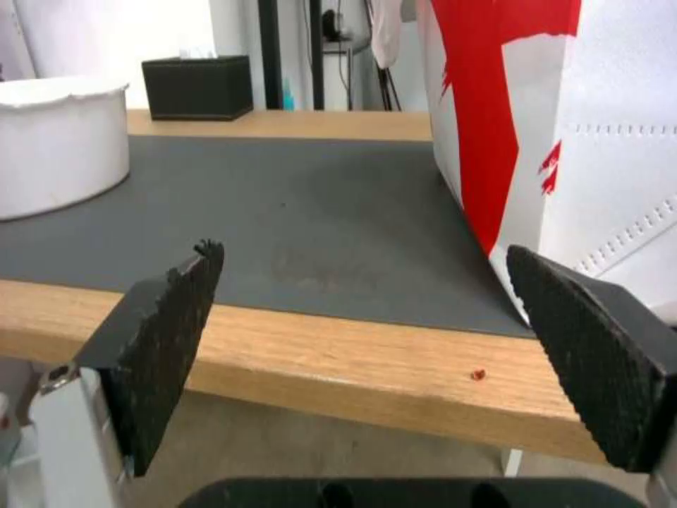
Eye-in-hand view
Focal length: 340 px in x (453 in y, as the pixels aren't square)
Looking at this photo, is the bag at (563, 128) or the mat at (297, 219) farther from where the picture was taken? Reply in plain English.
The farther one is the mat.
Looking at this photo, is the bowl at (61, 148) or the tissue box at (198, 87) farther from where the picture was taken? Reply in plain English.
The farther one is the tissue box.
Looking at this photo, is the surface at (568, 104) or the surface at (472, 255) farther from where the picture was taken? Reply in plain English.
The farther one is the surface at (472, 255).
